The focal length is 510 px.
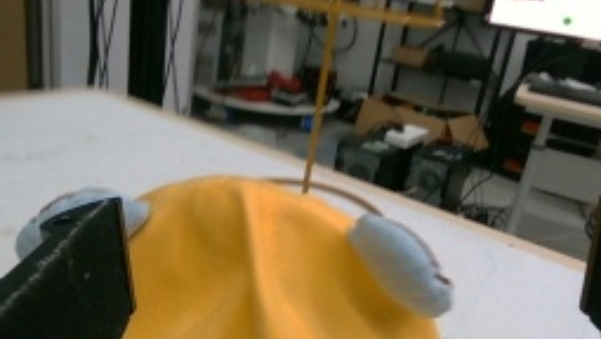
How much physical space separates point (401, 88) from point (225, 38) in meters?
1.18

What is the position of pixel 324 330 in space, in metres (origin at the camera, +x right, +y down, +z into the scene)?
(0.008, 0.053, 0.167)

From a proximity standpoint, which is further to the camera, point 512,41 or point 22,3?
point 512,41

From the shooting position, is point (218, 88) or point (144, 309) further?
point (218, 88)

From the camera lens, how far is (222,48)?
10.413 feet

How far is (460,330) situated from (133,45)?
142.0cm

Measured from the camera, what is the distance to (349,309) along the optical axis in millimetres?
175

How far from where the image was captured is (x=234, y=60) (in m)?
3.23

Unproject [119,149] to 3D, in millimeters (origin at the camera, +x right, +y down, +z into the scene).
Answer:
(-190, -21, 538)

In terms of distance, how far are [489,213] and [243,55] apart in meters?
1.86

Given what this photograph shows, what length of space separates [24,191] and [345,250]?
340 mm

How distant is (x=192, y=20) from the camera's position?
248.4 centimetres

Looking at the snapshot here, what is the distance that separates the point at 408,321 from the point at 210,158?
1.316 feet

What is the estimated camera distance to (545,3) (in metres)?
1.60

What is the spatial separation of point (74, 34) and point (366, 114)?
1494 millimetres

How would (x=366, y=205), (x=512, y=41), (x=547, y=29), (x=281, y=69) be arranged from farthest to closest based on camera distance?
(x=281, y=69) > (x=512, y=41) > (x=547, y=29) > (x=366, y=205)

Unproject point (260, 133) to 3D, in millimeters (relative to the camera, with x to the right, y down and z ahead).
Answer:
(-224, -202, 2893)

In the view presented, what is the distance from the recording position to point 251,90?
301.4 centimetres

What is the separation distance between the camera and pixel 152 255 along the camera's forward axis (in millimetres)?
176

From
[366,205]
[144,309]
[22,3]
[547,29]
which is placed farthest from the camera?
[22,3]

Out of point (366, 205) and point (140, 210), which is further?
point (366, 205)

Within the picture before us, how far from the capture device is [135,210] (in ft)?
0.57

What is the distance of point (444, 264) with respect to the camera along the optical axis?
405 millimetres
